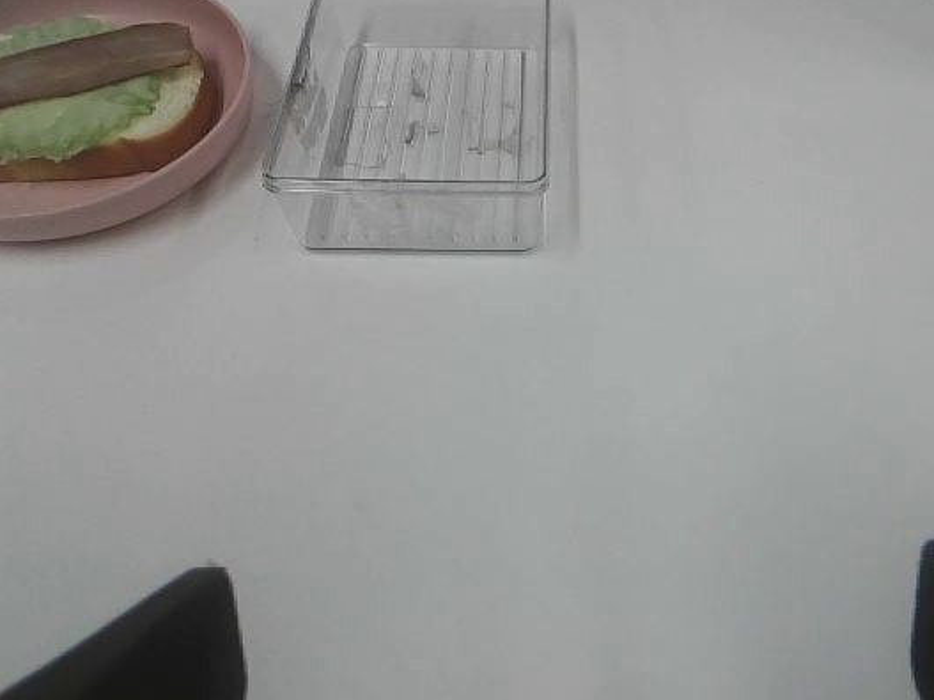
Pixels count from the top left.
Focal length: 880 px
### Would you say the plate at pixel (55,208) is less than 7.7 inches from the gripper's fingertips?
Nope.

